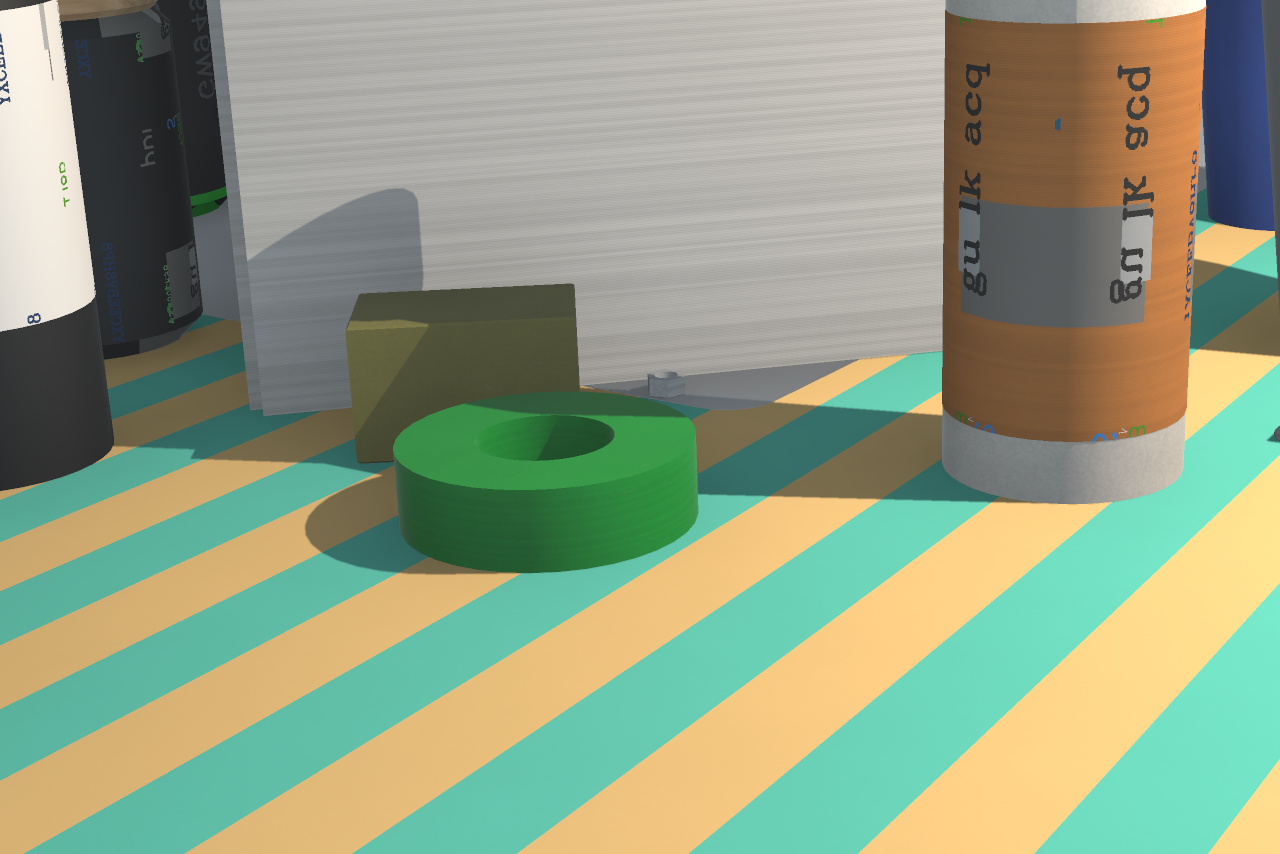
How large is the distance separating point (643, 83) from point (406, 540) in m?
0.154

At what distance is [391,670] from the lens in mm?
389

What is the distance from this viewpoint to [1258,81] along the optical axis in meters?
0.679

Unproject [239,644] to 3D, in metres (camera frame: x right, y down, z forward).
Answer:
(-0.080, 0.044, 0.403)

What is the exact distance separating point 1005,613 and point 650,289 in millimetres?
183

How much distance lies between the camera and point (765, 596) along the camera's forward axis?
1.362 ft

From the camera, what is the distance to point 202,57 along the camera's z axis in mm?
773

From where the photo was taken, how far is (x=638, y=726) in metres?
0.362

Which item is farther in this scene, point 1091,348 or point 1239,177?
point 1239,177

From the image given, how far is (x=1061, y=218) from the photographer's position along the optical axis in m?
0.437

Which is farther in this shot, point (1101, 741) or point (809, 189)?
point (809, 189)

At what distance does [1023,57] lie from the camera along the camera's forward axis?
0.430 m

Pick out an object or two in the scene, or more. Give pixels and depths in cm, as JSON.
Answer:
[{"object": "block", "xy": [453, 354], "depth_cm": 49.5}]

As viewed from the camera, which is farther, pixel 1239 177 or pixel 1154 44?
pixel 1239 177

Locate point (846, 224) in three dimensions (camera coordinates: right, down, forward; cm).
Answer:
(5.7, -5.6, 55.9)

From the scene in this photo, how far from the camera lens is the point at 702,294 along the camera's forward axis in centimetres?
55.7

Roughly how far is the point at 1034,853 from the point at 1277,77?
0.985ft

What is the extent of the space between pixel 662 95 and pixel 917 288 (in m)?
0.093
